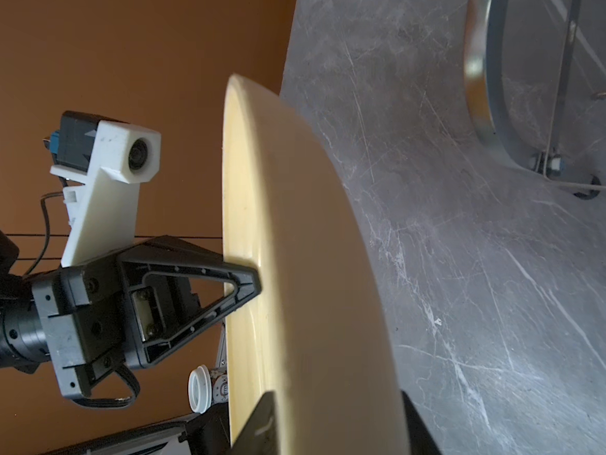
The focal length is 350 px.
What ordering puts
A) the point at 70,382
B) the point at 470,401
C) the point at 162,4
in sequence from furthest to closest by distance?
the point at 162,4 > the point at 470,401 > the point at 70,382

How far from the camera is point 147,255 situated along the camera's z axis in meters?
0.216

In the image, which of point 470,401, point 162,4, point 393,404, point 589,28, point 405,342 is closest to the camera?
point 393,404

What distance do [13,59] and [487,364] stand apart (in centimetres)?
64.5

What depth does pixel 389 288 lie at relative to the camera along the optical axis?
1.217 ft

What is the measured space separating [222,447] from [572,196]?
1.361ft

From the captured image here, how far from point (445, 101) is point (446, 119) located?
0.017 metres

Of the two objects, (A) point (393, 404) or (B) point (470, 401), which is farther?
(B) point (470, 401)

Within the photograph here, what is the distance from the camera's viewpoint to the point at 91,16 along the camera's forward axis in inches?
19.61

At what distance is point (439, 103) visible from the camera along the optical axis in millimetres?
323

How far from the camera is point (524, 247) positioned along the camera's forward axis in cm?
25.7

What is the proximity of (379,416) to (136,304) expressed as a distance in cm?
18.4

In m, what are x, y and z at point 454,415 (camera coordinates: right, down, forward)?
(0.135, 0.154, 0.304)

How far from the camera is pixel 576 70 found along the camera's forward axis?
0.227 meters

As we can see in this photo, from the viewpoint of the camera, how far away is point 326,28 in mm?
483

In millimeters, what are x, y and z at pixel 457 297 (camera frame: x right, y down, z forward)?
(139, 58, 304)

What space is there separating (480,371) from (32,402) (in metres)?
0.713

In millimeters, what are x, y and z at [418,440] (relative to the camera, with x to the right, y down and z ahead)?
(25, 42, 73)

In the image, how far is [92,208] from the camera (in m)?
0.218

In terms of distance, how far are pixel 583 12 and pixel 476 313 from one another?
0.227 meters

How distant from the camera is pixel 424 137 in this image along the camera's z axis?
13.28 inches

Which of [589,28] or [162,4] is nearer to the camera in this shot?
[589,28]
